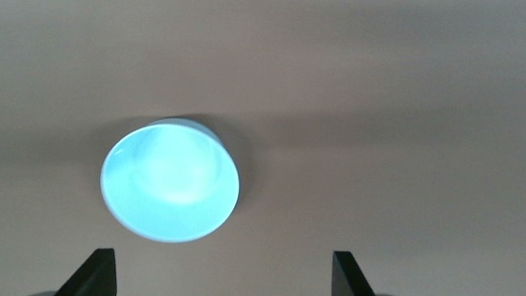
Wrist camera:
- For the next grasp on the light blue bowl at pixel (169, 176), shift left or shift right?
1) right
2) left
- 2) left
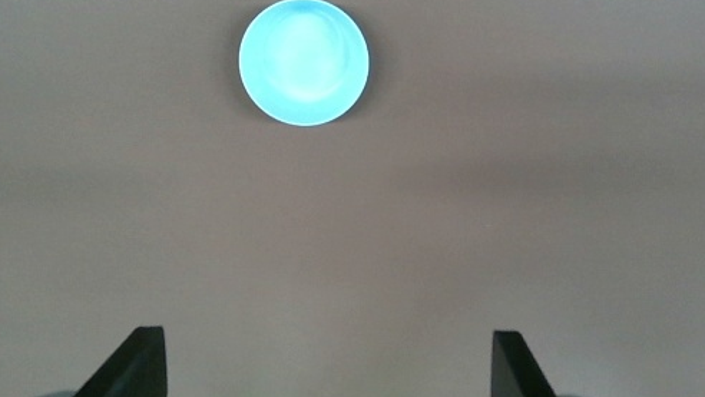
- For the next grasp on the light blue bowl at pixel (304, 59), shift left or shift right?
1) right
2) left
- 2) left
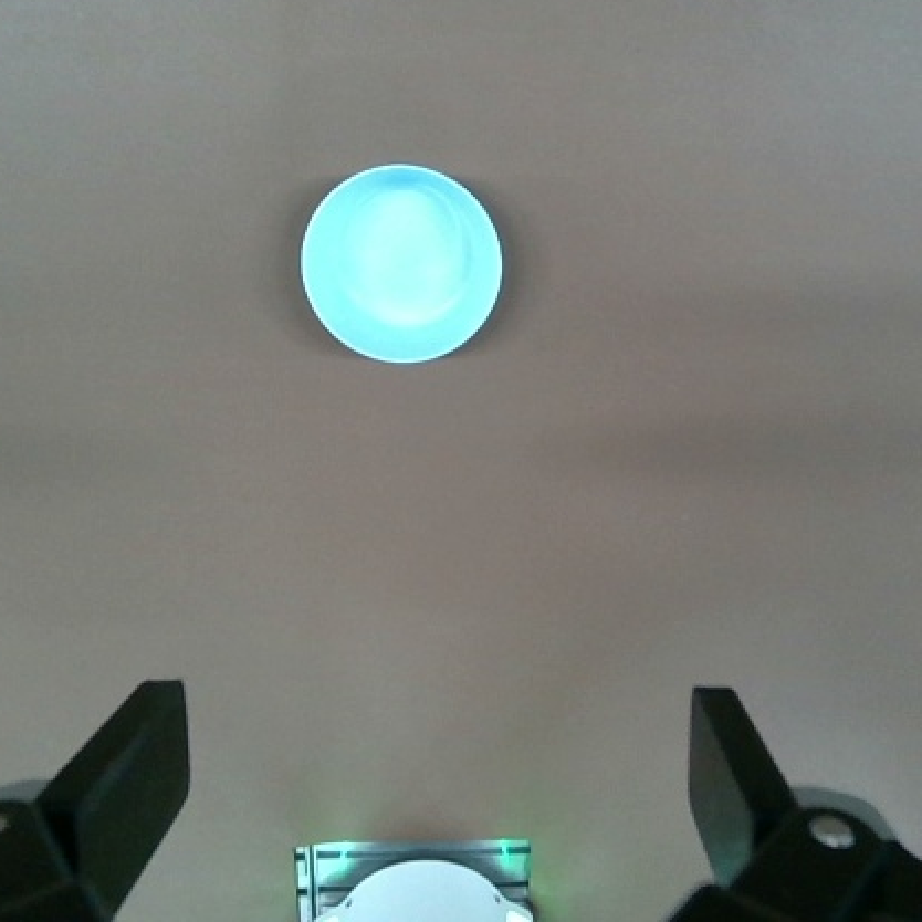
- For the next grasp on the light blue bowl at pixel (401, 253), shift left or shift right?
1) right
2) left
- 2) left
